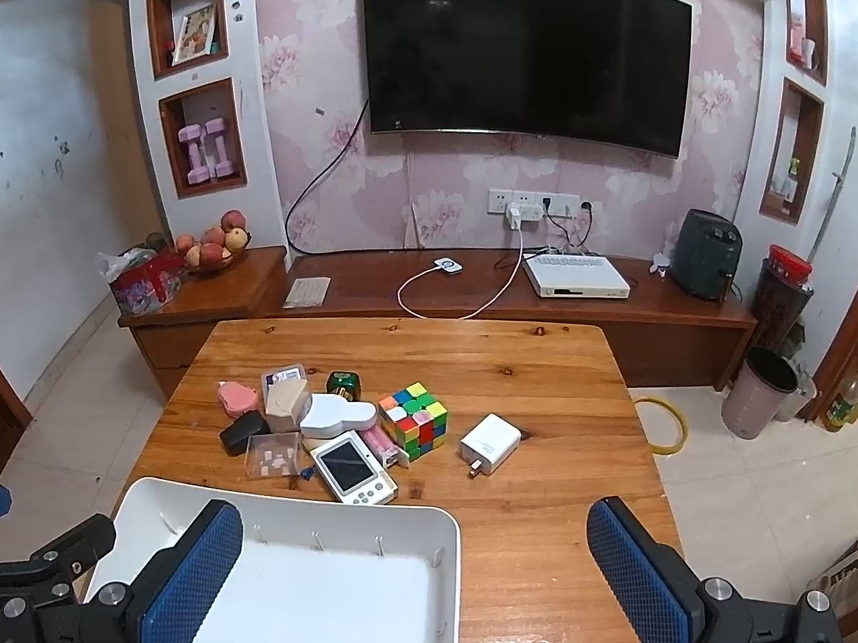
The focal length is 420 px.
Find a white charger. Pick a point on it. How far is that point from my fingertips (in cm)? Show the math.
Where the fingertips would meet: pixel (419, 496), depth: about 12.9 cm
White charger: pixel (491, 439), depth: about 43.8 cm
Forward = object depth - fingertip depth = 43.8 - 12.9 = 30.9 cm
Right of the fingertips: about 8.0 cm
Down from the fingertips: about 2.5 cm
Straight-line distance = sqrt(forward^2 + right^2 + down^2) = sqrt(30.9^2 + 8.0^2 + 2.5^2) = 32.0 cm
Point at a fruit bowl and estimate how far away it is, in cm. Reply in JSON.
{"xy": [212, 251], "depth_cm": 111.3}
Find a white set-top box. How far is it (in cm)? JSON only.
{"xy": [578, 278], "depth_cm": 122.3}
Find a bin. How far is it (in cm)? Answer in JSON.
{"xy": [763, 392], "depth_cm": 105.5}
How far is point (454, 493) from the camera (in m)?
0.420
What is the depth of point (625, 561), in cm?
8.4
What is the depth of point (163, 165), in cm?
108.5
